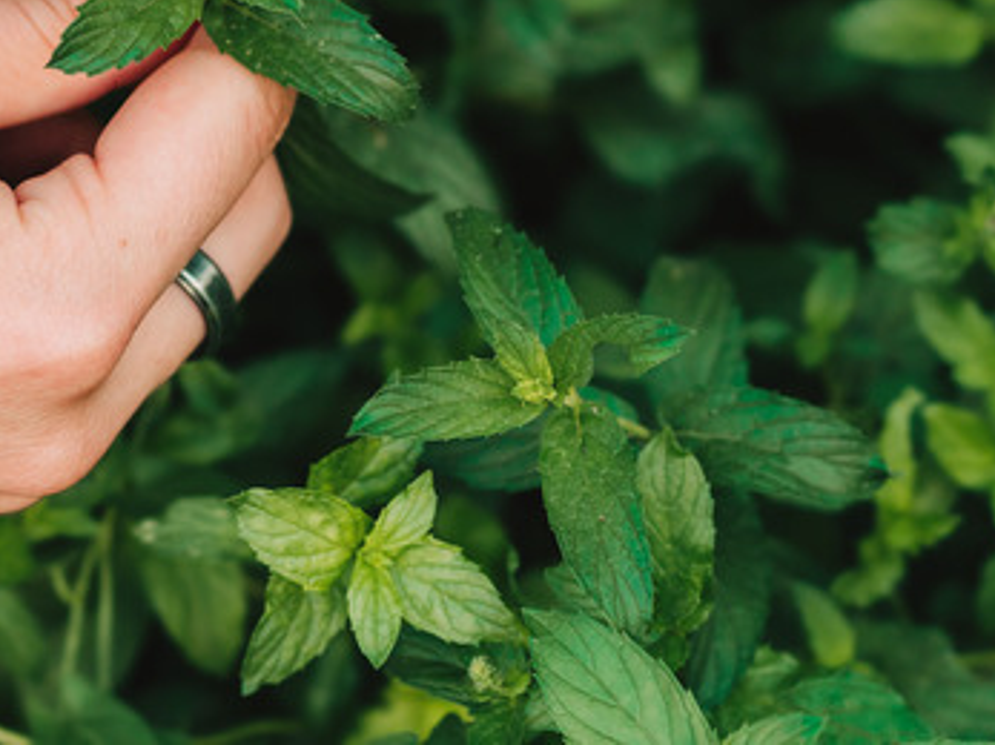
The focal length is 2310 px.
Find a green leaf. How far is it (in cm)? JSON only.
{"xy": [597, 517], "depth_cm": 42.3}
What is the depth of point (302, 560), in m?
0.436
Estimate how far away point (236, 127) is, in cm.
44.2
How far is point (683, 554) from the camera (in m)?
0.434
